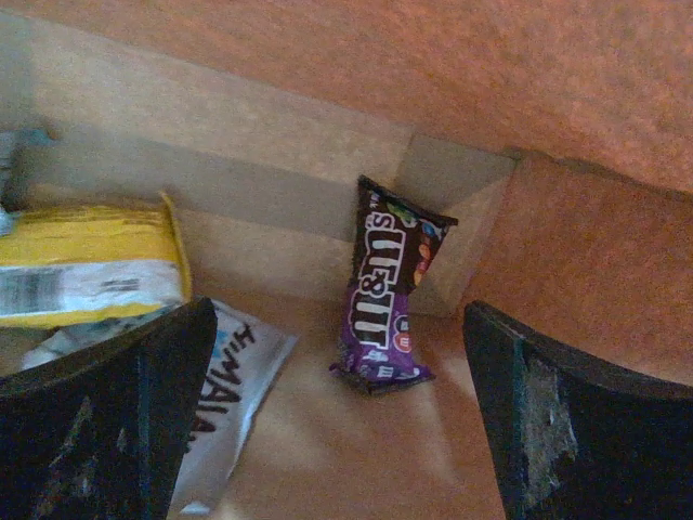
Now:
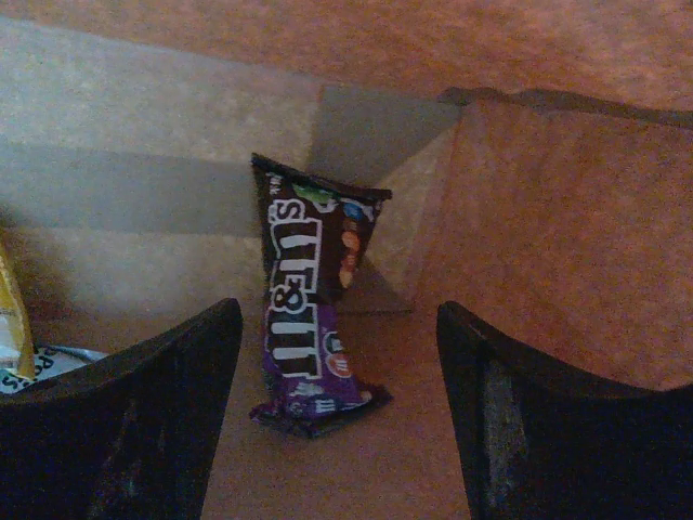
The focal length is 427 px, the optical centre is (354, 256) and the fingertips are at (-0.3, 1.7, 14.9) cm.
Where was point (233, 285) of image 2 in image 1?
[319, 274]
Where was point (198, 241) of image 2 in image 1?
[302, 236]
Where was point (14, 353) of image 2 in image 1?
[178, 295]
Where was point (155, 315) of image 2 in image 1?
[260, 287]
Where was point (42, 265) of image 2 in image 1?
[192, 237]
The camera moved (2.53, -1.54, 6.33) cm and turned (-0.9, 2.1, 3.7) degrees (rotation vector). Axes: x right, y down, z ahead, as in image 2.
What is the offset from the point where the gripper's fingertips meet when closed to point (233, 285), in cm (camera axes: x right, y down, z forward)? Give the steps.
Match in image 1: (319, 274)
Lens distortion: small
With the camera's turn undone = (319, 274) rotated by (0.9, -2.1, -3.7) degrees = (304, 270)
Shift in x = 304 - 233 = 71 px
Pixels from centre = 304 - 354 = -50 px
Depth = (focal length · move right - pixels from centre · move ahead) / shift = (427 · 2.53 - (-50) · 6.33) / 71 = (1080.31 - (-316.5)) / 71 = 1396.81 / 71 = 19.7 cm
Right of the camera = (x - centre x) · depth / focal length = (233 - 354) · 19.7 / 427 = -5.6 cm
Down from the camera = (y - centre y) · depth / focal length = (285 - 256) · 19.7 / 427 = 1.3 cm
Offset = (right, down, depth) - fingertips = (-5.6, 1.3, 19.7) - (-0.3, 1.7, 14.9) = (-5.3, -0.4, 4.8) cm
Between the fingers? no
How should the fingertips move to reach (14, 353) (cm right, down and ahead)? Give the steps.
Match in image 1: (178, 295)
Lens distortion: small
With the camera's turn undone = (178, 295) rotated by (0.9, -2.1, -3.7) degrees = (162, 301)
Shift in x = 162 - 14 = 148 px
Pixels from centre = 162 - 354 = -192 px
Depth = (focal length · move right - pixels from centre · move ahead) / shift = (427 · 2.53 - (-192) · 6.33) / 148 = (1080.31 - (-1215.36)) / 148 = 2295.67 / 148 = 15.5 cm
Right of the camera ≈ -12.5 cm
Down from the camera ≈ 3.6 cm
Offset = (right, down, depth) - fingertips = (-12.5, 3.6, 15.5) - (-0.3, 1.7, 14.9) = (-12.2, 1.9, 0.6) cm
Between the fingers? no
